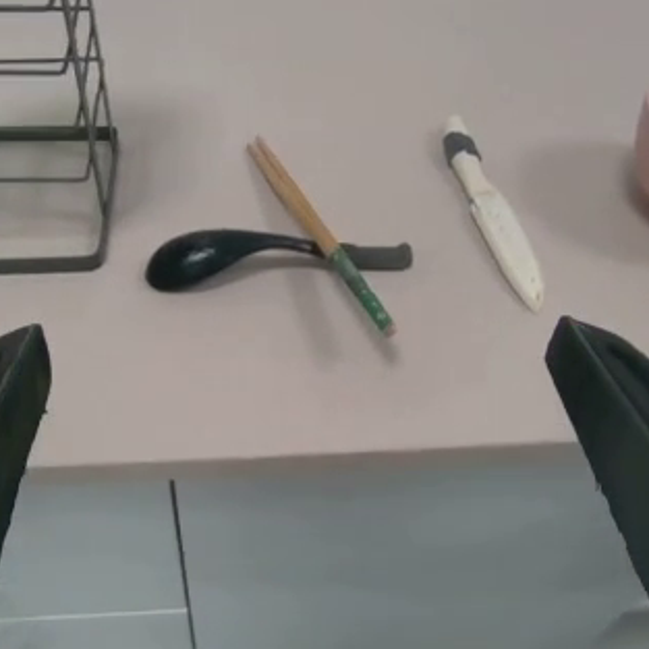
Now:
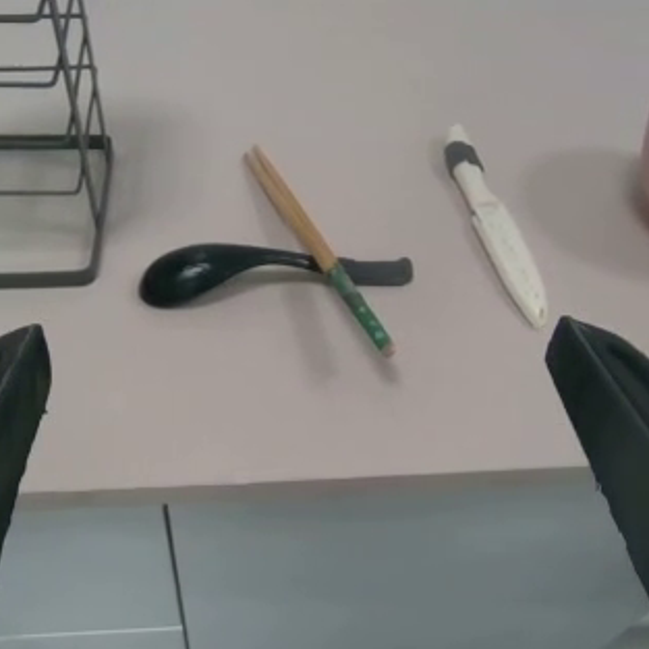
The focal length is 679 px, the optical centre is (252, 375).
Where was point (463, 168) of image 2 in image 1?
[461, 158]
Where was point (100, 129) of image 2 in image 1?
[107, 121]
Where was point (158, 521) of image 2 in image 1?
[165, 497]
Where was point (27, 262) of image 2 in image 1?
[36, 248]
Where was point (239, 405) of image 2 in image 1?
[244, 384]
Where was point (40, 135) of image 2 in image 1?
[48, 127]
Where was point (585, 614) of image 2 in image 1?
[584, 598]
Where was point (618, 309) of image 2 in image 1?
[614, 293]
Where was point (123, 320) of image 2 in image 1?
[129, 304]
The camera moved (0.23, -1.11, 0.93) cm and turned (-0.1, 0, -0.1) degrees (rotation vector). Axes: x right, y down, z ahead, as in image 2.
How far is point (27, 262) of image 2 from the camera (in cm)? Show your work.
In image 1: (36, 248)
Lens distortion: small
Corrected for the turn = (36, 248) rotated by (0.1, 0, 0.1) degrees = (36, 246)
Disparity in y = 246 - 262 = -16 px
Pixels from centre = 246 - 375 = -129 px
Depth = (focal length * move down - pixels from centre * move ahead) / disparity = (679 * (-1.11) - (-129) * 0.93) / (-16) = (-753.69 - (-119.97)) / (-16) = -633.72 / (-16) = 39.6 cm
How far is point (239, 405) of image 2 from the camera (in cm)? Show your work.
In image 1: (244, 384)
Lens distortion: small
Corrected for the turn = (244, 384) rotated by (0.1, 0, 0.1) degrees = (244, 383)
Disparity in y = 383 - 405 = -22 px
Pixels from centre = 383 - 375 = 8 px
Depth = (focal length * move down - pixels from centre * move ahead) / disparity = (679 * (-1.11) - 8 * 0.93) / (-22) = (-753.69 - 7.44) / (-22) = -761.13 / (-22) = 34.6 cm
